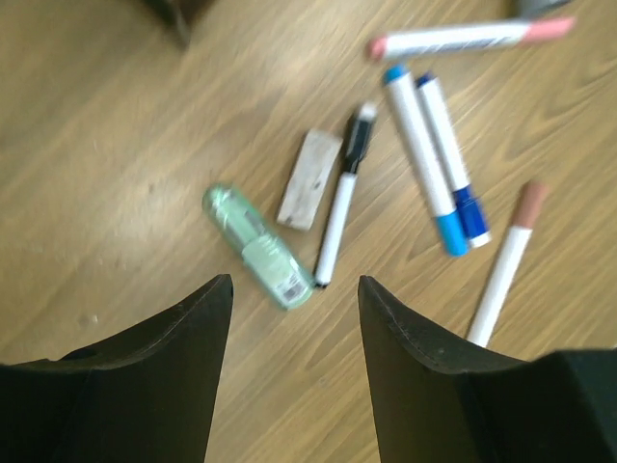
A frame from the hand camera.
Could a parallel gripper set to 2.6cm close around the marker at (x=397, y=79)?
yes
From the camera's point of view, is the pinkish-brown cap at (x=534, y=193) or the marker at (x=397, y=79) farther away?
pinkish-brown cap
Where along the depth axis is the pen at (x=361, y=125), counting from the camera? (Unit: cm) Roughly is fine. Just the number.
21
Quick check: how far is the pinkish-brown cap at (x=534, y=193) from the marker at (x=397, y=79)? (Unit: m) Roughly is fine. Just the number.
0.12
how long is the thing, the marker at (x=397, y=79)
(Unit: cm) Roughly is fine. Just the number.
12
